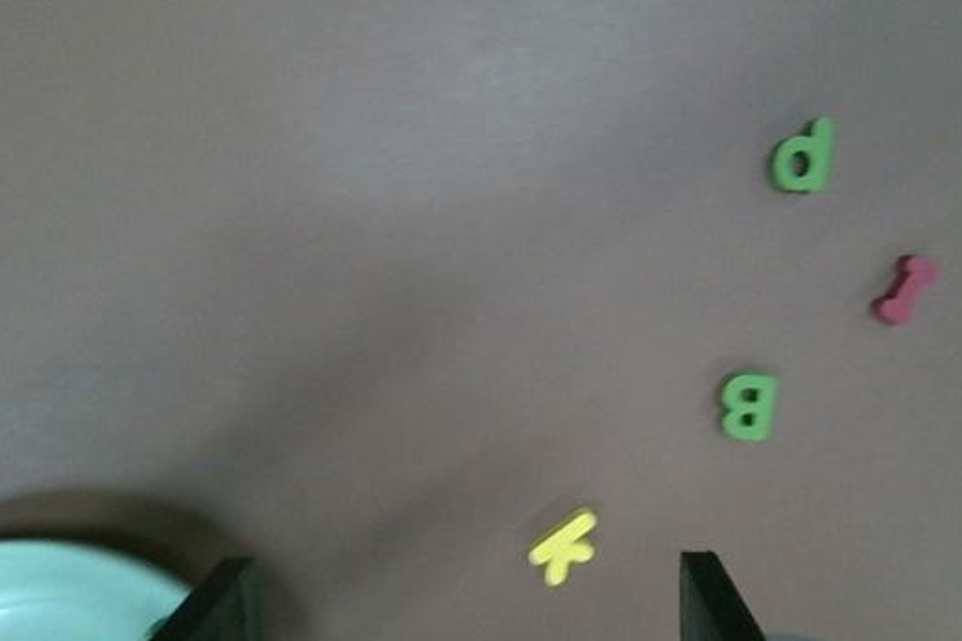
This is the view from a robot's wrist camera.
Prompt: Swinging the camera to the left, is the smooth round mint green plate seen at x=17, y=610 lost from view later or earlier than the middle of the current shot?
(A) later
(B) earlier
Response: (A)

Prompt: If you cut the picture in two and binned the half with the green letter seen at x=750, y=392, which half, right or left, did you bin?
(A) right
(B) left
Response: (A)

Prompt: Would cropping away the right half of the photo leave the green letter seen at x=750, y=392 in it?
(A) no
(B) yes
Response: (A)

